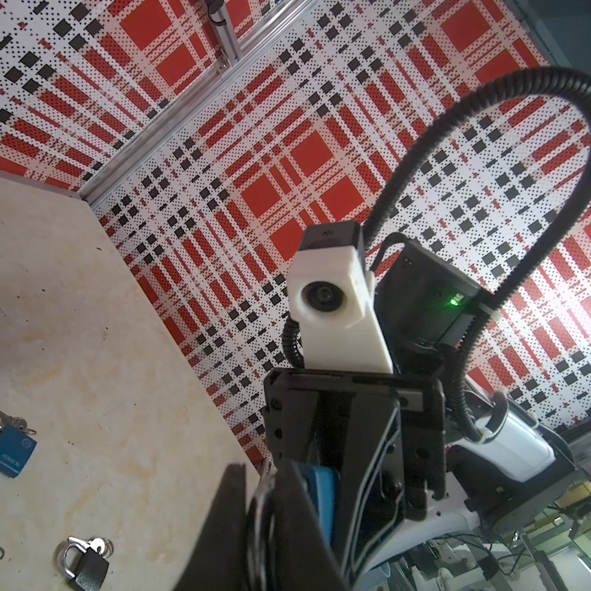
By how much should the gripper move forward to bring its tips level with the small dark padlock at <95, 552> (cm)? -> 13.1 cm.
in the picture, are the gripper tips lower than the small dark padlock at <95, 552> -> No.
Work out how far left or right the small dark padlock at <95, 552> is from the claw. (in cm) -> Left by 16.3 cm.
